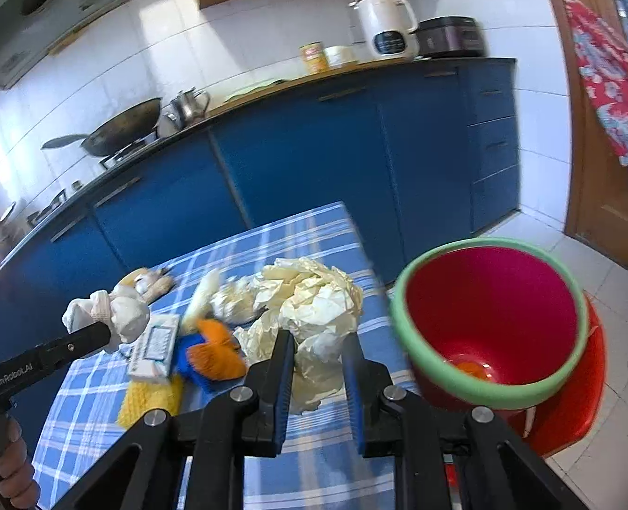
(1) From where this photo was taken, how far away is pixel (464, 109)?
Solution: roughly 33.3 in
(2) What's the distance to pixel (387, 156) from the camera position?
Solution: roughly 32.7 in
(3) How far away does pixel (442, 267) sit from the point where this was shot?
Solution: roughly 14.6 in
